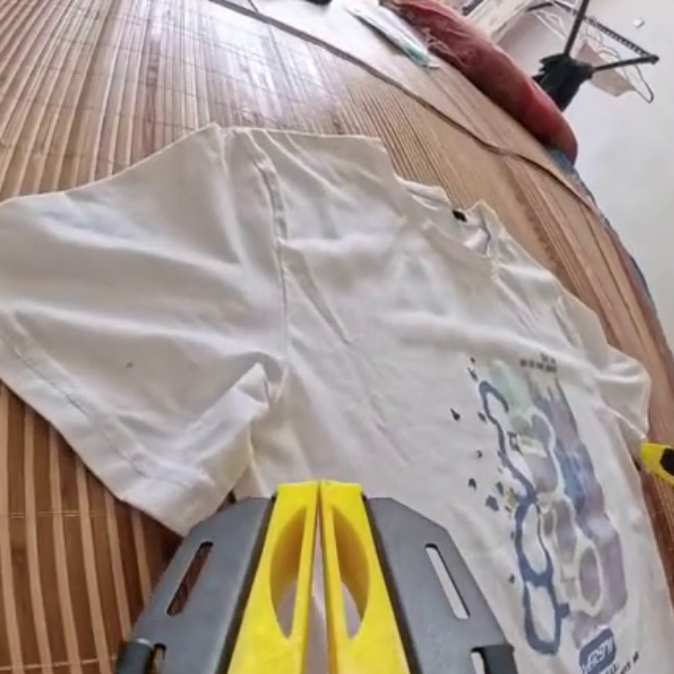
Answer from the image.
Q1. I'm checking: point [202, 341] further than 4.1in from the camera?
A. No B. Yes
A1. B

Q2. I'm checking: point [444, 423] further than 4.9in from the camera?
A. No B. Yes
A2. B

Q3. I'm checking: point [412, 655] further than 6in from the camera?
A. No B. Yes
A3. A

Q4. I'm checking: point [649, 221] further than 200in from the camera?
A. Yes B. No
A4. B

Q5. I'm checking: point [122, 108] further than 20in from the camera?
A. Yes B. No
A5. B

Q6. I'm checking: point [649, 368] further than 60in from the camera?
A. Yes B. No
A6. B

